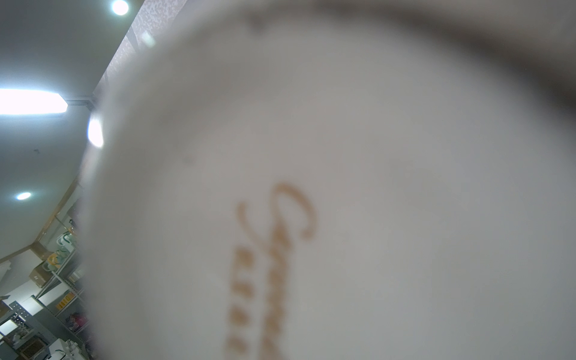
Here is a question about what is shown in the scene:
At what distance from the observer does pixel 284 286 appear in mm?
70

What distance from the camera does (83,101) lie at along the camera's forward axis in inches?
27.74

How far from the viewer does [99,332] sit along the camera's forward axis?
0.070m

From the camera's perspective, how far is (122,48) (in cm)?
66.0

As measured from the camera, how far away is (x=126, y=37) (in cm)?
64.8

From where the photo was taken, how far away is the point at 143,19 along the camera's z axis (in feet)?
2.027
